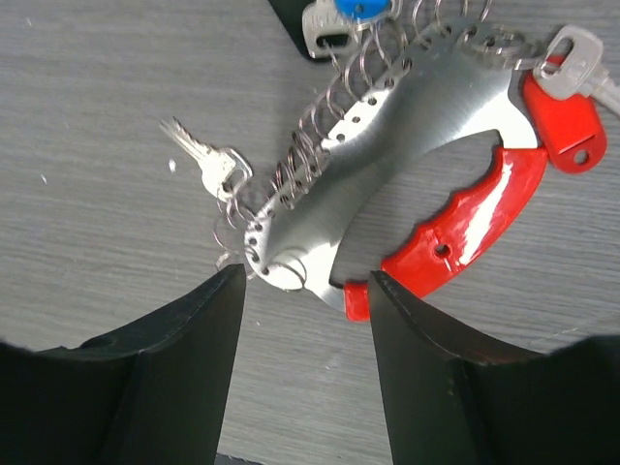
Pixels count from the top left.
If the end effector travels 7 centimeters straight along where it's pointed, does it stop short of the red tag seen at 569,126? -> No.
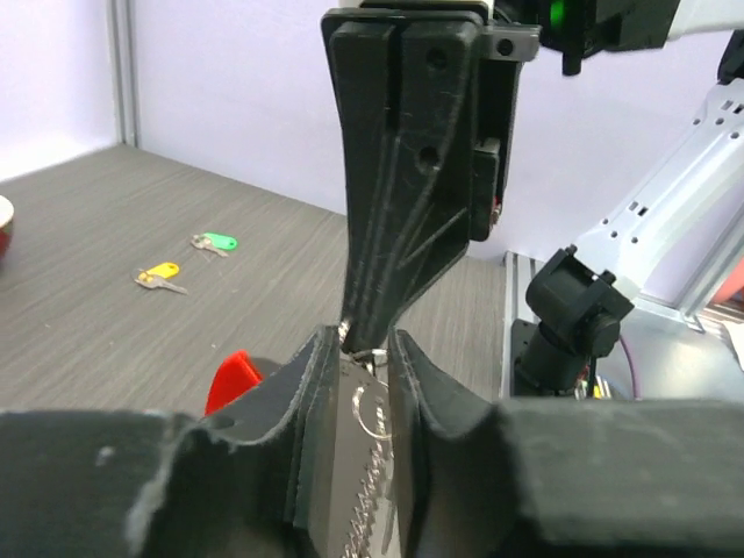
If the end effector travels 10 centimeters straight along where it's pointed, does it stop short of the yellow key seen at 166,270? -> Yes.
